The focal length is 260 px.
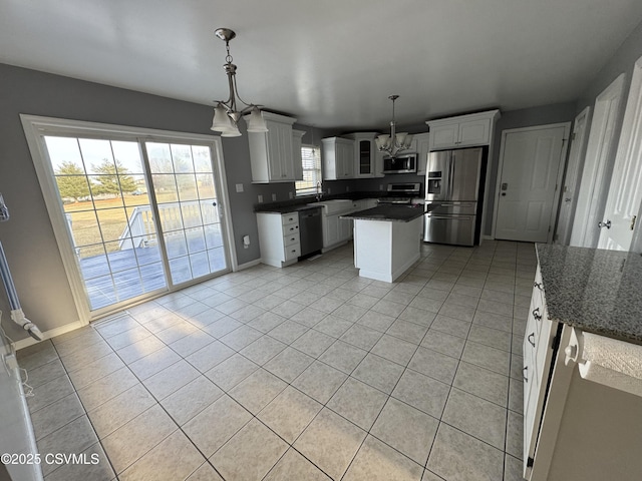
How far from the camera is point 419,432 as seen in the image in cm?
144

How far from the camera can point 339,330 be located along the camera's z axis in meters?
2.41

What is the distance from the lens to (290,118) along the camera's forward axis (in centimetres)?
424

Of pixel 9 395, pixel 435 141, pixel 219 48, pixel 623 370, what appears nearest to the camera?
pixel 623 370

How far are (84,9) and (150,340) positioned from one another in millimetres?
2456

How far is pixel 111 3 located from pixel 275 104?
2.31 m

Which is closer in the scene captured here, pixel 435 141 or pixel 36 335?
pixel 36 335

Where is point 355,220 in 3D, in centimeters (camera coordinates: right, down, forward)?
(47, -27, 354)

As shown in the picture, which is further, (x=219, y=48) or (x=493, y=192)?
(x=493, y=192)

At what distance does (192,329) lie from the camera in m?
2.55

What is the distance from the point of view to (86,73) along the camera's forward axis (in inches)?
94.0

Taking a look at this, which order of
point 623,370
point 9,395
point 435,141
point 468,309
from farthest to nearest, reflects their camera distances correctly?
1. point 435,141
2. point 468,309
3. point 9,395
4. point 623,370

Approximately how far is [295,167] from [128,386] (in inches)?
147

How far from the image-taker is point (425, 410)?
1.57 metres

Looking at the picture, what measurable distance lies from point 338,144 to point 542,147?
3617 millimetres

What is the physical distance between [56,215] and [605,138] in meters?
5.39

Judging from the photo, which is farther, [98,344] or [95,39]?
[98,344]

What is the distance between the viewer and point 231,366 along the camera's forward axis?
2014 mm

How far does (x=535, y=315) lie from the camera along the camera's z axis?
1406mm

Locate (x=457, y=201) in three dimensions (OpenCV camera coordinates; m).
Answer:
(2.47, -0.70, 4.69)

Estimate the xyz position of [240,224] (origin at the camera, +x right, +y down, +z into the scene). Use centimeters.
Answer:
(-127, -24, 408)

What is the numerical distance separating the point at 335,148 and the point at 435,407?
4.95 metres

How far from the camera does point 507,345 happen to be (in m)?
2.10
